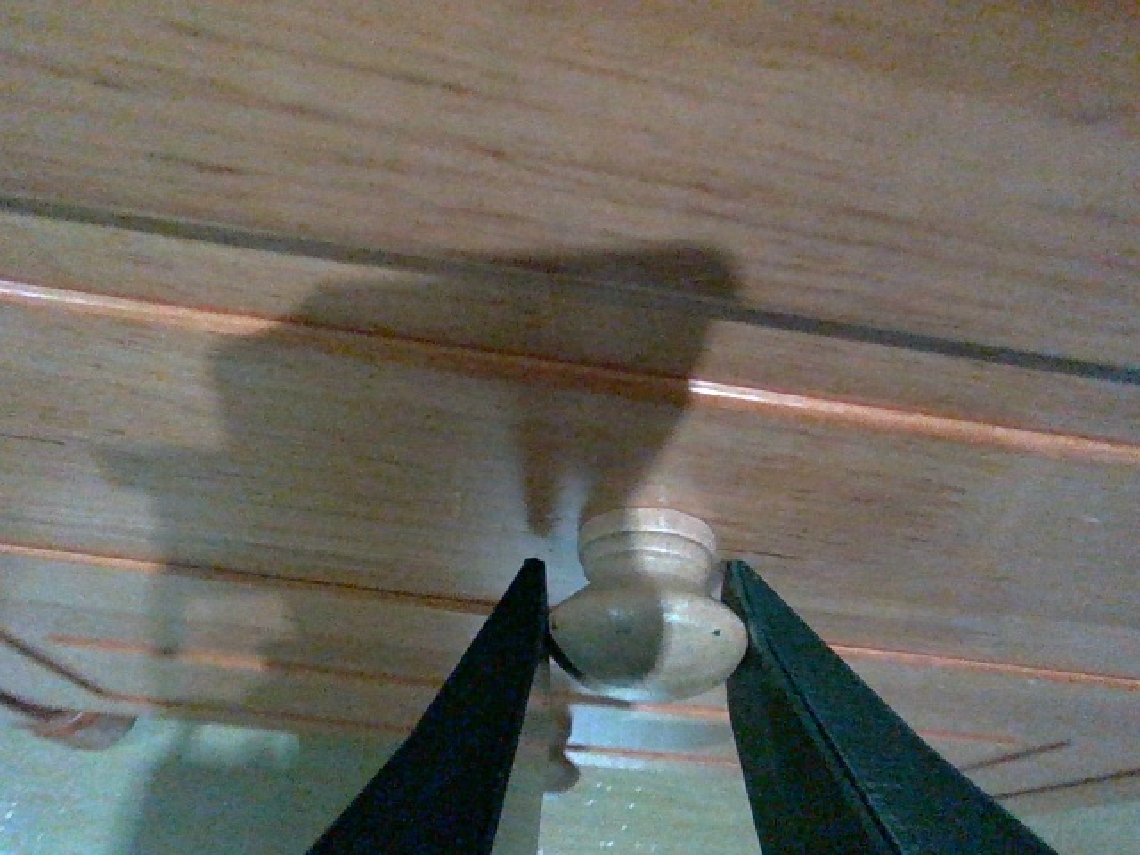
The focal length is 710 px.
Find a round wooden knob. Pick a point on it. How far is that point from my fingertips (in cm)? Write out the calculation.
Where the fingertips would meet: pixel (631, 587), depth ≈ 10.2 cm
Round wooden knob: pixel (643, 633), depth ≈ 8.1 cm
Ahead = object depth − fingertip depth = 8.1 − 10.2 = -2.1 cm
Right of the fingertips ≈ 0.0 cm
Down from the fingertips ≈ 0.1 cm
Straight-line distance = √(ahead² + right² + down²) = √((-2.1)² + 0.0² + 0.1²) = 2.1 cm
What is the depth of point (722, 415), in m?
0.08
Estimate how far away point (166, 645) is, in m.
0.17
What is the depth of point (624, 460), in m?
0.09
